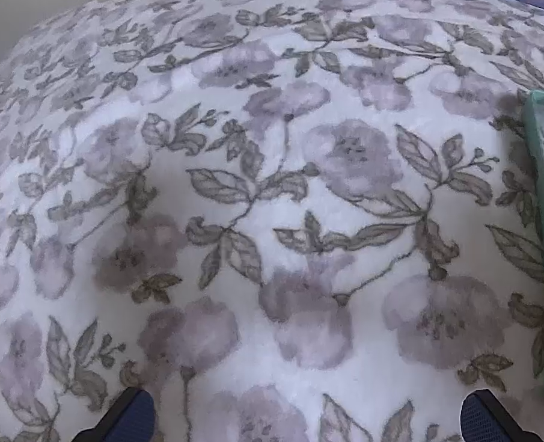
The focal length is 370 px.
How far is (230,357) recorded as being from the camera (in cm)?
20.1

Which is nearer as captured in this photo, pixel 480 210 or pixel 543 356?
pixel 543 356

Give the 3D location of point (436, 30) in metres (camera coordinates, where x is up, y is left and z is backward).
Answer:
(0.198, -0.156, -0.310)

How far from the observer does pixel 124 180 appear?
28.6cm

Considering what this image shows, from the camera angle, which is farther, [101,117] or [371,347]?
[101,117]

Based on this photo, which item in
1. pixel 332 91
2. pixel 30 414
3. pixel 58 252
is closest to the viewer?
pixel 30 414

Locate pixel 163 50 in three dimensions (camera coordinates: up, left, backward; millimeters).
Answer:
(199, 126, -381)

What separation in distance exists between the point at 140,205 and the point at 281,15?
26.7cm

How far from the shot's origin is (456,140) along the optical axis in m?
0.250

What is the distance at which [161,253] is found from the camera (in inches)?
9.64

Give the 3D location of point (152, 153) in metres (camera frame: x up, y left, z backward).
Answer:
(0.059, 0.099, -0.295)

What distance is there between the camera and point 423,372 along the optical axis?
7.00 inches

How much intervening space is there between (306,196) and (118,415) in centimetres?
19.0

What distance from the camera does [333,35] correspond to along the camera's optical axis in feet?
1.072

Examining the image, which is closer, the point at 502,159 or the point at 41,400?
the point at 41,400

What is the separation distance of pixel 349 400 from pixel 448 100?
24.3cm

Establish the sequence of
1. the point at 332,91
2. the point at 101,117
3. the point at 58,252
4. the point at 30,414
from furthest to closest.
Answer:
the point at 101,117 > the point at 332,91 > the point at 58,252 > the point at 30,414

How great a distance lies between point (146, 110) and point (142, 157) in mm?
62

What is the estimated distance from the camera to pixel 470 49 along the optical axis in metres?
0.304

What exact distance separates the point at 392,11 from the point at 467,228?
27.6 centimetres

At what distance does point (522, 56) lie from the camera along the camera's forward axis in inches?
11.52

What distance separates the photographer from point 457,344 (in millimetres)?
181

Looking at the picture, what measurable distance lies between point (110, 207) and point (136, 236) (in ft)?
0.139
